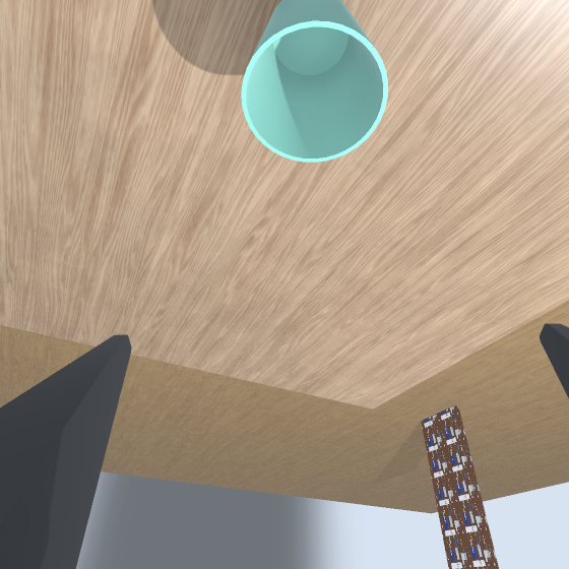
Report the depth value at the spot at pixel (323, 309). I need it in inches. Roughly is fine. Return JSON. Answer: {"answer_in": 24}
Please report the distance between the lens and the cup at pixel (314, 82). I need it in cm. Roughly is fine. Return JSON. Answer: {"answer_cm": 34}
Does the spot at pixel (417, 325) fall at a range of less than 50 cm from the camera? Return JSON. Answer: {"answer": false}
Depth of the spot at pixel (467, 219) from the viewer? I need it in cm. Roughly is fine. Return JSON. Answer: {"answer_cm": 48}
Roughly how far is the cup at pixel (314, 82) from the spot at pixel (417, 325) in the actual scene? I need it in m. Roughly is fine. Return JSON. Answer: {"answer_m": 0.42}
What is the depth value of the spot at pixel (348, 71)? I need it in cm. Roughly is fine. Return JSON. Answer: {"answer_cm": 32}
